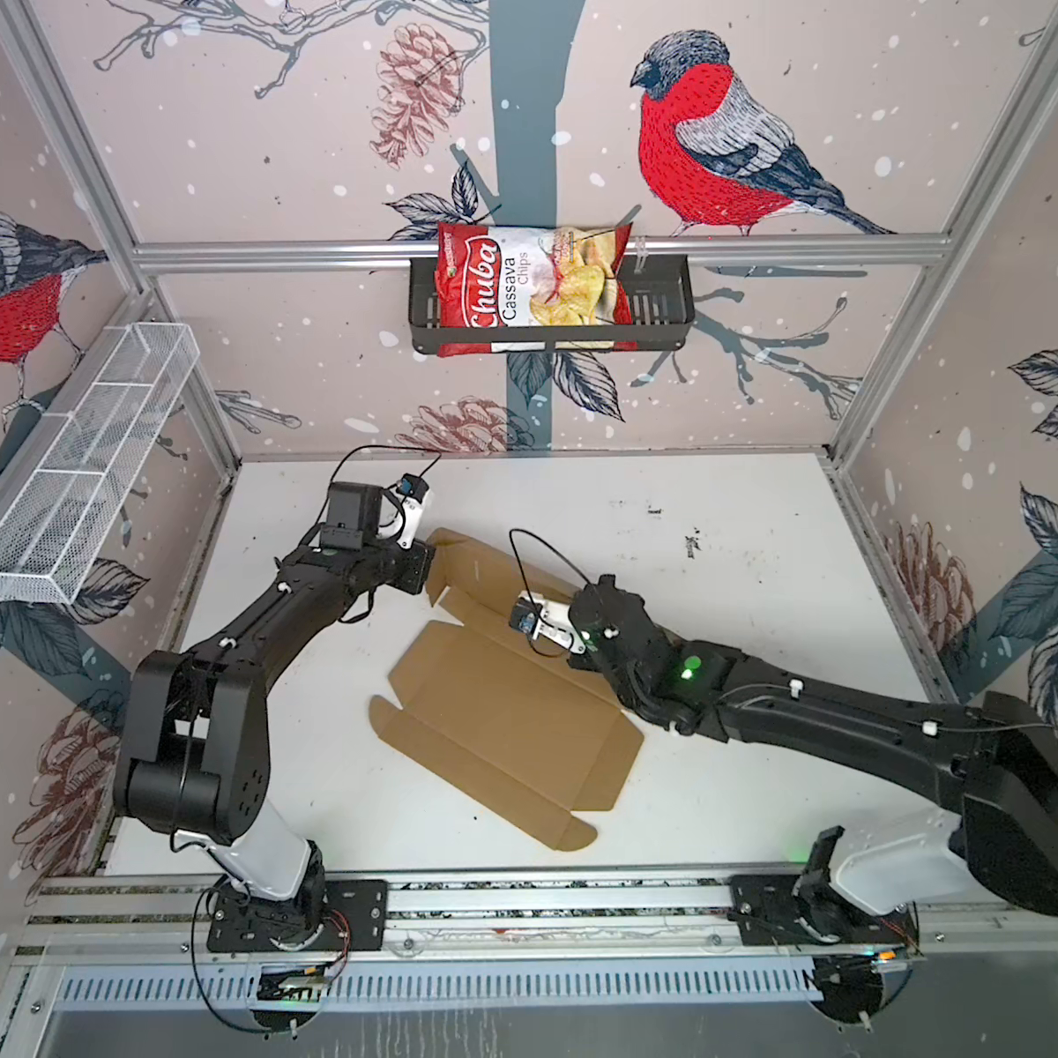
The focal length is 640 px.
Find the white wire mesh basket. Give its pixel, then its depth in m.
(48, 547), 0.710 m
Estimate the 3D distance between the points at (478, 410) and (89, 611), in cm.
69.6
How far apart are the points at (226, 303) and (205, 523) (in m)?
0.416
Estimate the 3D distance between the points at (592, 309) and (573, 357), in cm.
23.9
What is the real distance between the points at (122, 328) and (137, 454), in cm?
21.7
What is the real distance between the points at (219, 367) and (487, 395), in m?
0.473
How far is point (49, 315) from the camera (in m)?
0.810
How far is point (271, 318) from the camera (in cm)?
106.1
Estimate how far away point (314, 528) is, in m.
0.731
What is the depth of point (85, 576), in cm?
68.7
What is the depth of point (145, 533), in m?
1.013
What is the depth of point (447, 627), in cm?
99.1
